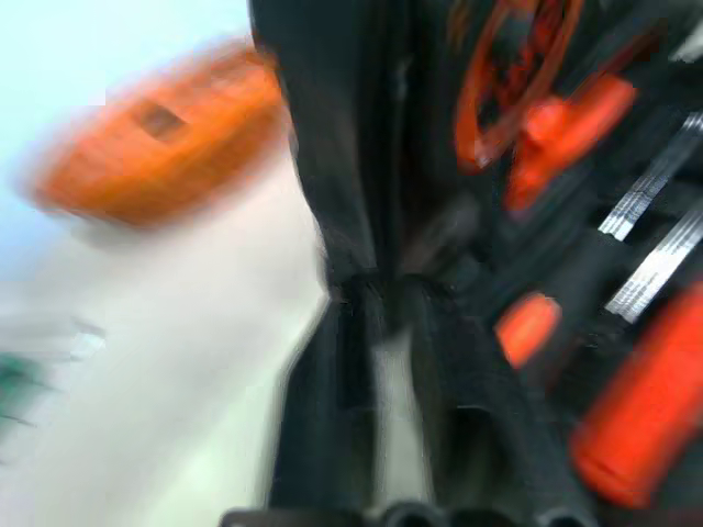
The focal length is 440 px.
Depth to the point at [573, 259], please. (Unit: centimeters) 14.8 cm
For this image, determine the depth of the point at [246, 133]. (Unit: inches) 12.1 in
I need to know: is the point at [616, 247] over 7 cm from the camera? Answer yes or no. yes
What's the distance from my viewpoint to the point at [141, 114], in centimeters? 40.2 cm
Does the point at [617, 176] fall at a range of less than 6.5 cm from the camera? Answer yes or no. no
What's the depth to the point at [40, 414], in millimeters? 234 mm
